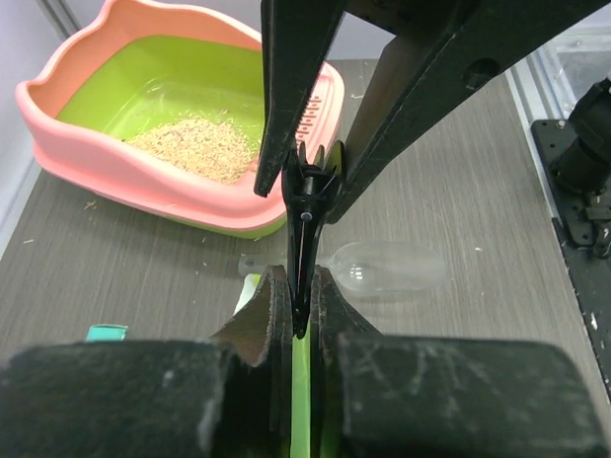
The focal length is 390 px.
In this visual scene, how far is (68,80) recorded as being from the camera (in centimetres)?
49.7

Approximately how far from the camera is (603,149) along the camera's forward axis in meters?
0.403

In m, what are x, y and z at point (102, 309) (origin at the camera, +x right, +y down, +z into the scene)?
(-0.241, 0.095, 0.457)

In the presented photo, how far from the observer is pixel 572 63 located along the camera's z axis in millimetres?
602

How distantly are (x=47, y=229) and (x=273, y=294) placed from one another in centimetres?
52.7

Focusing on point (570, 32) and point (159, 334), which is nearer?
point (159, 334)

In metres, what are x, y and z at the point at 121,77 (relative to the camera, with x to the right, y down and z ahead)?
(-0.276, -0.228, 0.580)

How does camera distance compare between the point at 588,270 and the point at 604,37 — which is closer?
the point at 588,270

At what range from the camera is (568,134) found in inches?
20.82

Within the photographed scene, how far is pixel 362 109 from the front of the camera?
0.148 m

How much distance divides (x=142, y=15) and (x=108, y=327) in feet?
1.344

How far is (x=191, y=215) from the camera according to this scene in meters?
0.414

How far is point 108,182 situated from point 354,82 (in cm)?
39.8

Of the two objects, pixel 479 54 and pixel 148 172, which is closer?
pixel 479 54

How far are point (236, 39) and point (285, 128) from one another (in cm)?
45.9

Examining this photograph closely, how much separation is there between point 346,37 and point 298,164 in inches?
22.64

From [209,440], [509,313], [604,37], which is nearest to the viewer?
[209,440]

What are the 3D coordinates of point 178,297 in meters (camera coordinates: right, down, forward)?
(-0.151, 0.081, 0.459)

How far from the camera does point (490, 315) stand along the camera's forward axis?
1.397ft

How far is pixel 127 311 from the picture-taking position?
454 mm

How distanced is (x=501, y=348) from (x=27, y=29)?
0.775 m

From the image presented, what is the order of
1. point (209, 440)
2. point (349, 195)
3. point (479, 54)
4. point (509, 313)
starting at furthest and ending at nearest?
point (509, 313)
point (349, 195)
point (479, 54)
point (209, 440)

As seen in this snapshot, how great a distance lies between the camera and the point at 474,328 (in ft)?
1.379
